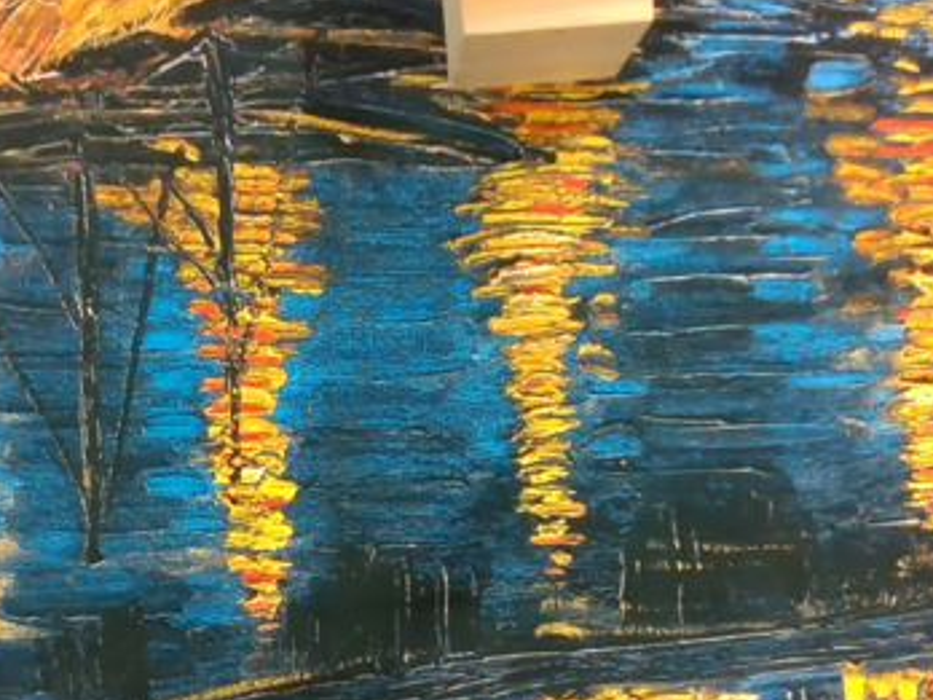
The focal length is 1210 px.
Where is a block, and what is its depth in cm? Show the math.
Pixel: (532, 36)
Edge pixels: (446, 37), (642, 37)
Span in the image = 642 - 446 = 196 px
Physical span ≈ 6.5 cm
Distance from the camera = focal length × physical span / span in the image = 1210 × 6.5 / 196 = 40.1 cm
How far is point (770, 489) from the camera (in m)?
0.45
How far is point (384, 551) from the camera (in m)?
0.45
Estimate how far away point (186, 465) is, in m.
0.45
